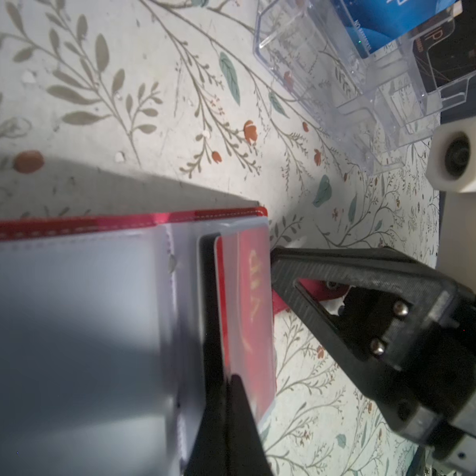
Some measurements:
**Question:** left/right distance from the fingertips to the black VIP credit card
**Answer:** Centering the tool tip on the black VIP credit card calls for a sideways translation of 18.2 centimetres to the right.

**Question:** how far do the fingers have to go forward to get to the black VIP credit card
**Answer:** The axial distance from the jaws to the black VIP credit card is 17.9 centimetres.

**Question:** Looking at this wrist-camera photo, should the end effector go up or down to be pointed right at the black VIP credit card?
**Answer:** Seen from the hand camera, aiming at the black VIP credit card calls for a shift up.

